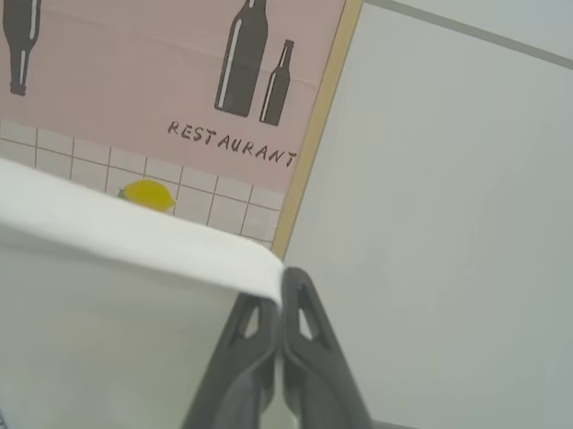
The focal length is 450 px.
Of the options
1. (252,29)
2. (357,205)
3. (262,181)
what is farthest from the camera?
(357,205)

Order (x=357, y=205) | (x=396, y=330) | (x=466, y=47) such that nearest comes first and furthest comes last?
(x=466, y=47)
(x=357, y=205)
(x=396, y=330)

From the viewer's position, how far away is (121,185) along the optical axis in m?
0.607

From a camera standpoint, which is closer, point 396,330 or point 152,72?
point 152,72

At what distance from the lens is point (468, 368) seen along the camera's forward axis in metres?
0.963

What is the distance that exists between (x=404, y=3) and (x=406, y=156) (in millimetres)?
239

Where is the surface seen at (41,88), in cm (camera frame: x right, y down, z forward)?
(-30.5, -15.7, 55.7)

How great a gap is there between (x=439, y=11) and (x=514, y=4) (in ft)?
0.361

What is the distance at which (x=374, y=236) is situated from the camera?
2.771ft

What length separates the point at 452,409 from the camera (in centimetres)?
100.1

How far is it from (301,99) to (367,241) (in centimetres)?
35.1

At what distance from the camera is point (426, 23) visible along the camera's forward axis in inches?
27.74

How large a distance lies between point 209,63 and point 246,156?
12.4 cm

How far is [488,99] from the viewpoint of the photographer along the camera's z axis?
76.1cm

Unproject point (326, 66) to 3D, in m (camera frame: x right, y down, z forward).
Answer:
(0.049, -0.184, 0.579)

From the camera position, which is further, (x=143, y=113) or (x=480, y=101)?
(x=480, y=101)

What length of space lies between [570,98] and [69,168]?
0.778m

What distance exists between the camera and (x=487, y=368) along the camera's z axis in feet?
3.164

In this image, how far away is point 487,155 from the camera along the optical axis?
79.8 cm

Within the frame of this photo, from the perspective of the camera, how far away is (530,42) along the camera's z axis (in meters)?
0.713

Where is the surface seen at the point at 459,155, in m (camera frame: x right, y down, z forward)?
(0.295, -0.099, 0.796)

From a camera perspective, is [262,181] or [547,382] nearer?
[262,181]

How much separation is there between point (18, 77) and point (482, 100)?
682 millimetres
